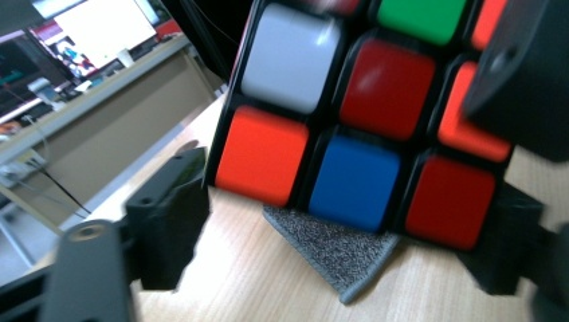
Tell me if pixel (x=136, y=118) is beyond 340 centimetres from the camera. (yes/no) No.
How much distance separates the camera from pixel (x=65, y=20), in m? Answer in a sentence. Pixel (x=65, y=20) appears at a camera distance of 1.506 metres.
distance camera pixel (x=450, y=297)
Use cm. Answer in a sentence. In camera coordinates, pixel (x=450, y=297) has a depth of 16.3 centimetres.
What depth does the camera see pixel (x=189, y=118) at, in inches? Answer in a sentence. In camera coordinates, pixel (x=189, y=118) has a depth of 69.6 inches.
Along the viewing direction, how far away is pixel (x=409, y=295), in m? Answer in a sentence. From the viewpoint of this photo, pixel (x=409, y=295) is 0.173 metres away.
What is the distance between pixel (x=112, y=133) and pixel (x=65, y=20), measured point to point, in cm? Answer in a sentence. The distance from pixel (x=112, y=133) to pixel (x=65, y=20) is 66.8 centimetres.
